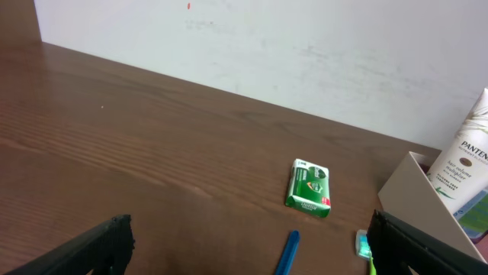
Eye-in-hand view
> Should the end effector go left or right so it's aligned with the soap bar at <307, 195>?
right
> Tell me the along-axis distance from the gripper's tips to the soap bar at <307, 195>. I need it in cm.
approx. 19.3 cm
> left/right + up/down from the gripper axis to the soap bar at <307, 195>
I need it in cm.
right by 8.3 cm / down by 14.3 cm
